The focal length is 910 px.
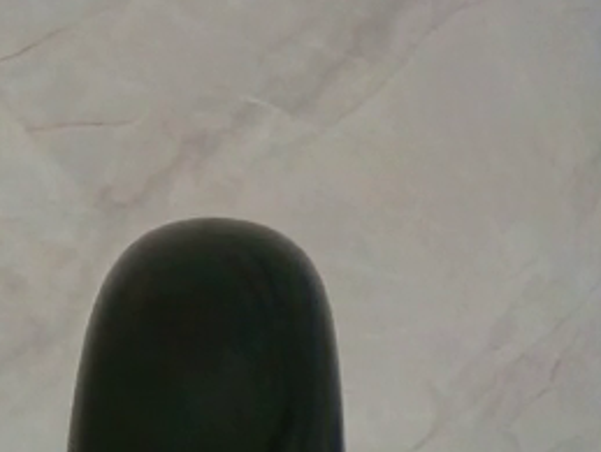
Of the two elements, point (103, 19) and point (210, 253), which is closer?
point (210, 253)

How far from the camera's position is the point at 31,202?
185mm

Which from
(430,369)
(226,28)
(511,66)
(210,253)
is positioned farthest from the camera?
(511,66)

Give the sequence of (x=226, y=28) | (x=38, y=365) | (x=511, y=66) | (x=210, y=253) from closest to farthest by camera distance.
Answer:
(x=210, y=253) → (x=38, y=365) → (x=226, y=28) → (x=511, y=66)

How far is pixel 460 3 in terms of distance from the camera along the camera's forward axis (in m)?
0.305

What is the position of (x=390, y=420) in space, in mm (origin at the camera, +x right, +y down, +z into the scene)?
(25, 55, 264)

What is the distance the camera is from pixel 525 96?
0.330 metres

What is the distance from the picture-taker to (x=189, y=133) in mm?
216

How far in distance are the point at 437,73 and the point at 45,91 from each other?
143 millimetres

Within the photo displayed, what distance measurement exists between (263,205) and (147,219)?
0.037 meters

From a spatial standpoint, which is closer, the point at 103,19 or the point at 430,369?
the point at 103,19

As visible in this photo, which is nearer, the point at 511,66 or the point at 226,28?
the point at 226,28

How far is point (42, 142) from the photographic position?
18.7cm

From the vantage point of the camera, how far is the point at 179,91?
0.706 feet

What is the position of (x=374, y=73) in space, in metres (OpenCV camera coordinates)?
(0.021, -0.045, 0.269)

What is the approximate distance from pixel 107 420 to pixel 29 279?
127mm

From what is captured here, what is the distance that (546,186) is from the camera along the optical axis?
33.6 centimetres

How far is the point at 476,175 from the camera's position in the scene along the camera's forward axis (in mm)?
304

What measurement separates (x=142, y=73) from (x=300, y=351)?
15.1 cm

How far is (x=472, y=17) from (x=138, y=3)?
140 millimetres

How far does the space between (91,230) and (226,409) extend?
5.46 inches

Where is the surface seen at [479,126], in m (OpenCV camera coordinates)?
(0.058, -0.033, 0.307)

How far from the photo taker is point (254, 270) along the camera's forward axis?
0.071m
